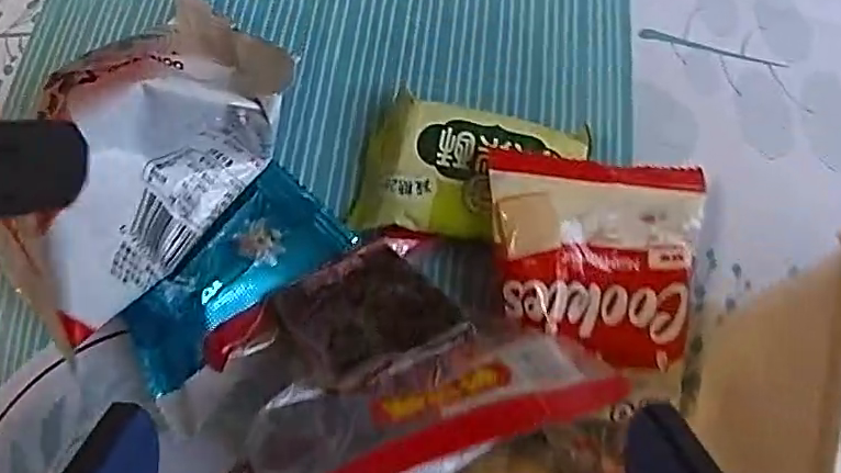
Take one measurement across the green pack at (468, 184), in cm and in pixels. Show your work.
Real size ≈ 4.1 cm
Endpoints: (457, 238), (484, 109)
Size in pixels = √((484 - 457)² + (238 - 109)²) = 132 px
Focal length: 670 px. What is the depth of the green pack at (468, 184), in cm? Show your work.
Depth = focal length · real size / size in pixels = 670 · 4.1 / 132 = 20.8 cm
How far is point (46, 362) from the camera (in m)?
0.20
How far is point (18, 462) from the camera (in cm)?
18.9
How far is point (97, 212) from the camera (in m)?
0.16
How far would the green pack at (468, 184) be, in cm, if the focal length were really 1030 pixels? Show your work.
Depth = focal length · real size / size in pixels = 1030 · 4.1 / 132 = 32.0 cm
